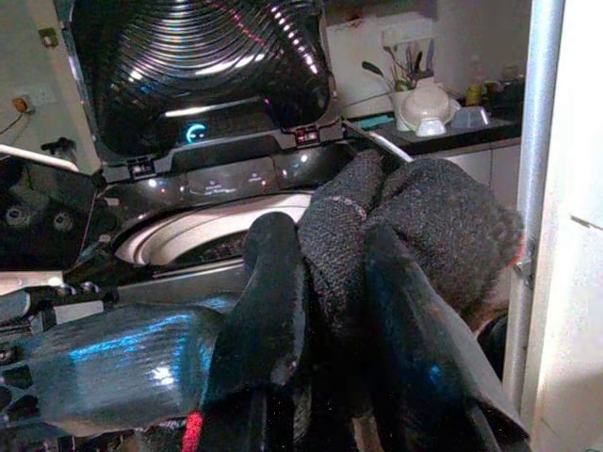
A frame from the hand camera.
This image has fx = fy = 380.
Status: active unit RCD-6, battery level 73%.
Need to know how much deeper the spot at <168, 235> is than the dark knit at <415, 226>. Reply in plain English.
Answer:
The gap is 0.69 m.
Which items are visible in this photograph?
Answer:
The photograph shows a top-loading washing machine, black gripper fingers, a dark textured fabric item, and a counter with a container of utensils.
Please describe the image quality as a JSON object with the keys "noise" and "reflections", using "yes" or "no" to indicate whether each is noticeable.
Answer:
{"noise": "yes", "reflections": "yes"}
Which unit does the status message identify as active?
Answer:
RCD-6
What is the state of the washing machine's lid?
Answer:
Open, raised upright
